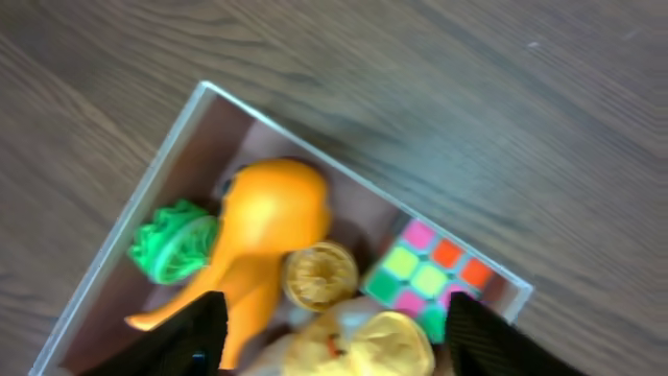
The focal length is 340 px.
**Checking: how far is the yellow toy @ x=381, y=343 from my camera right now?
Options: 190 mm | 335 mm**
190 mm

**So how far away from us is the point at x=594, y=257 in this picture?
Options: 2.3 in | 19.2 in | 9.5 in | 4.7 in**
9.5 in

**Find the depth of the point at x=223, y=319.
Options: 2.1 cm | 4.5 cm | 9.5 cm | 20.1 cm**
9.5 cm

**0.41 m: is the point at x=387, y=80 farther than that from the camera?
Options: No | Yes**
No

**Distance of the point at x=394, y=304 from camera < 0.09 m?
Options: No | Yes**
No

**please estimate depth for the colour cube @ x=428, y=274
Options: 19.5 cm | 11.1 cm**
19.5 cm

